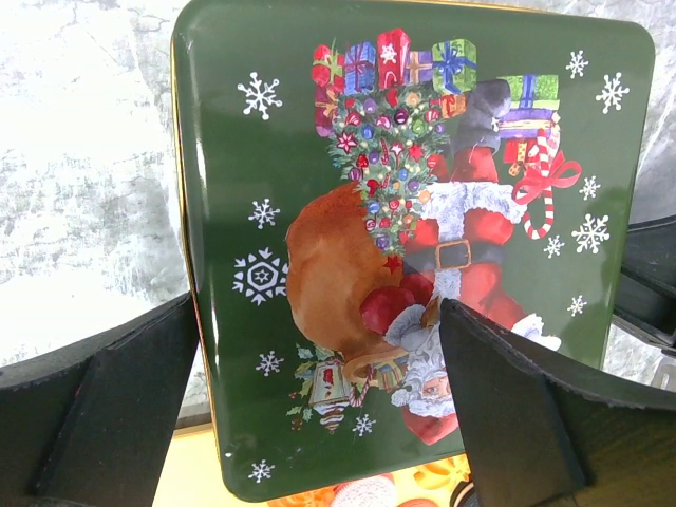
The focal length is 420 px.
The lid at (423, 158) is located 6.2 cm from the end effector's fingertips.
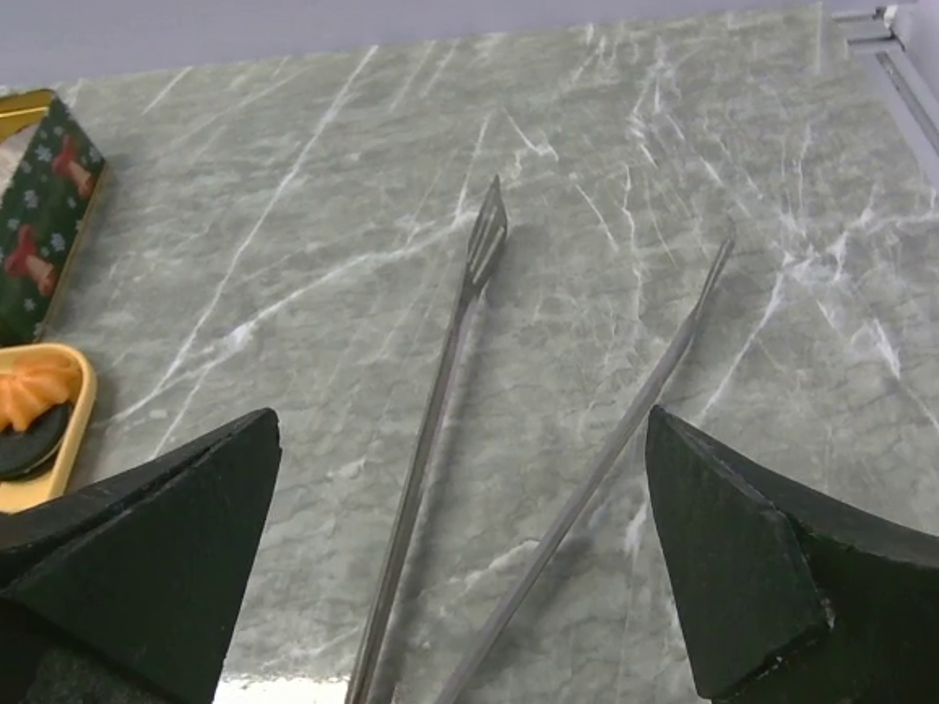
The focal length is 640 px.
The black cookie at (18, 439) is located 24.9 cm from the end effector's fingertips.
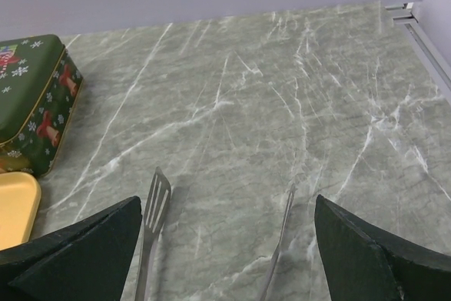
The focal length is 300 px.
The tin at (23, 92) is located 26.7 cm from the end effector's fingertips.
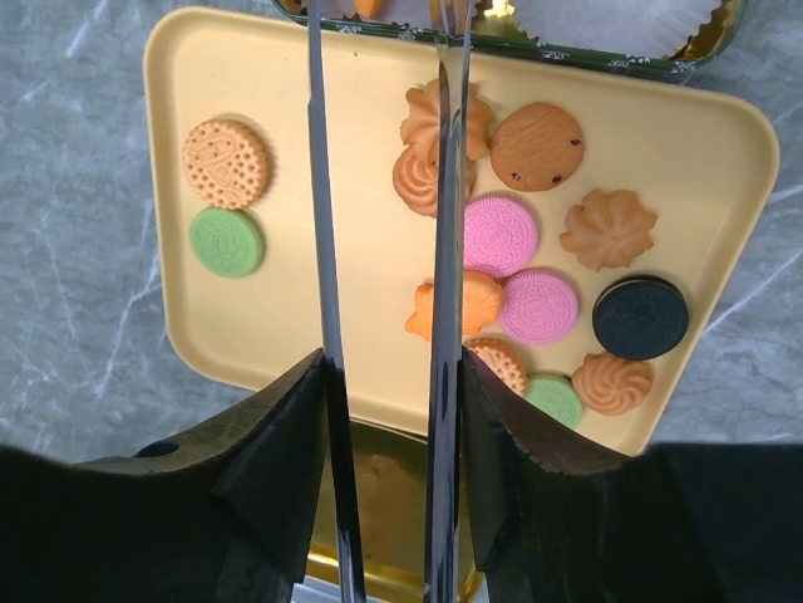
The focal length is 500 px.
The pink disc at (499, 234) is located 12.8 cm from the end effector's fingertips.
